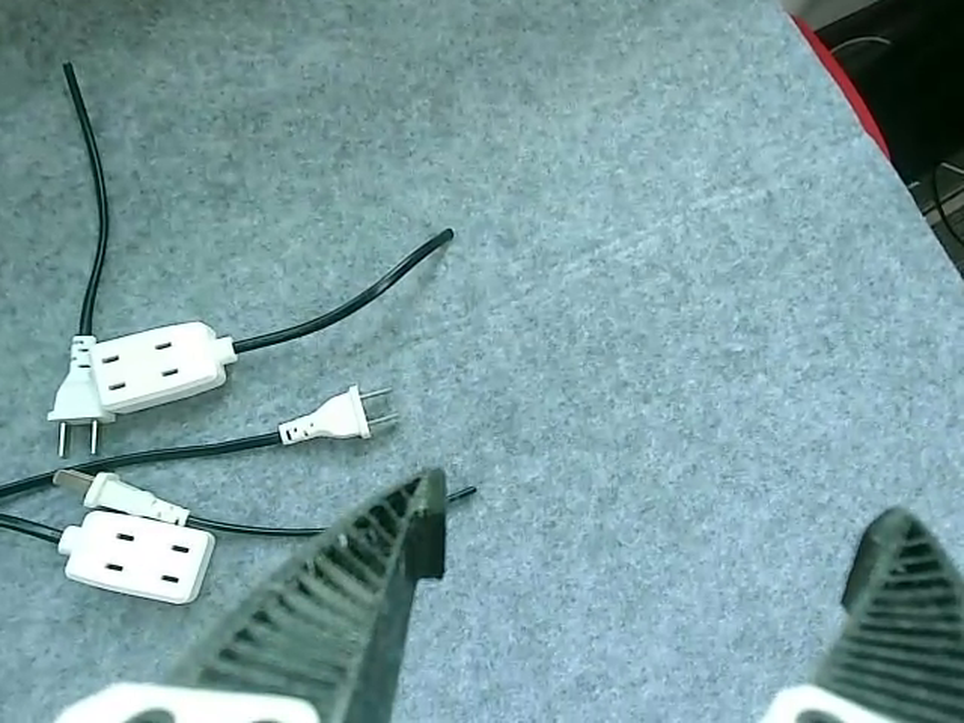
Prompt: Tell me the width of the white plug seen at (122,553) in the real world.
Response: 3.0 centimetres

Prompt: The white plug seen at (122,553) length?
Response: 5.9 centimetres

